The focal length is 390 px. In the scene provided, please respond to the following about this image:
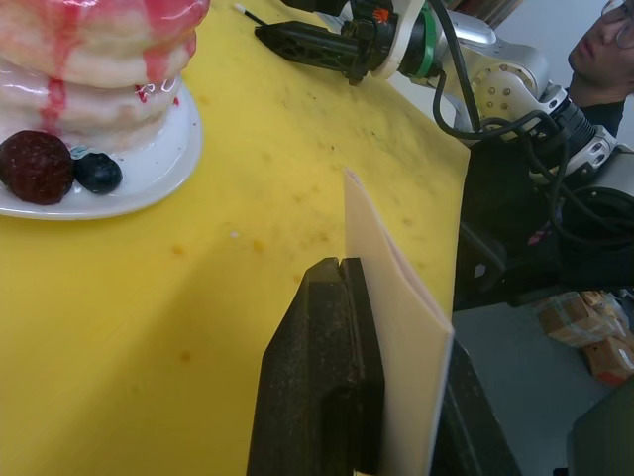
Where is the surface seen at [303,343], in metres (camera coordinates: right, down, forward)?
(-0.001, 0.016, 0.058)

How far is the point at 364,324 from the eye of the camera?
61mm

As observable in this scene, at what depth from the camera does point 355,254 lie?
7.7cm

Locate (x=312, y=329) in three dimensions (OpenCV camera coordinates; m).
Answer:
(0.000, 0.014, 0.059)

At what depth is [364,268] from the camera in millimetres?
71

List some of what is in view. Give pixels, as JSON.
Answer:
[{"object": "person", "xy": [604, 39]}]

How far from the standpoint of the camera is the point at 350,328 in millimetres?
60

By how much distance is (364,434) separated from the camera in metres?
0.06

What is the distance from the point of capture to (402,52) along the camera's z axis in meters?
0.24

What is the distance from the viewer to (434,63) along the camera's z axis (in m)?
0.26

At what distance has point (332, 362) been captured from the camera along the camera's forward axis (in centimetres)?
5.5
